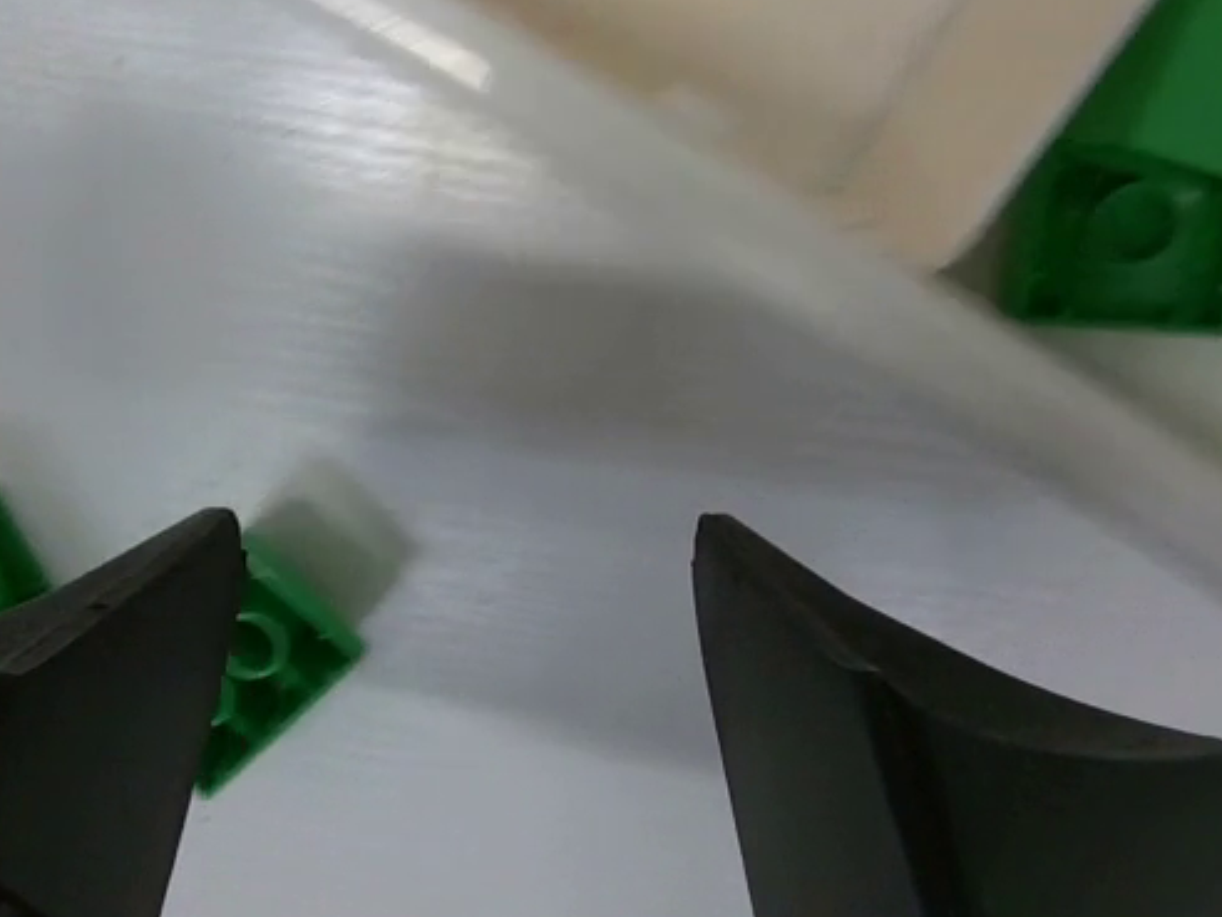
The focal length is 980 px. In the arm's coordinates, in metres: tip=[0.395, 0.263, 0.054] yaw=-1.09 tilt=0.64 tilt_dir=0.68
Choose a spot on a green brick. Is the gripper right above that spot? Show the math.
Green brick: at (269, 667)
Spot straight below the gripper: (499, 466)
Offset right in the picture ≈ -0.039 m
Offset up in the picture ≈ -0.034 m
Picture right, in the arm's axes = (cos(yaw), sin(yaw)) = (cos(-1.09), sin(-1.09)) = (0.462, -0.887)
Picture up, in the arm's axes = (-sin(yaw), cos(yaw)) = (0.887, 0.462)
Move = offset right × picture right + offset up × picture up = -0.039 × (0.462, -0.887) + (-0.034) × (0.887, 0.462) = (-0.048, 0.019) m
Goal = tip + move = (0.395, 0.263) + (-0.048, 0.019) = (0.347, 0.282) m
Length of the move = √((-0.048)² + 0.019²) = 0.052 m
Lined up (within 0.02 m)? 0.052 ≥ 0.02, so no
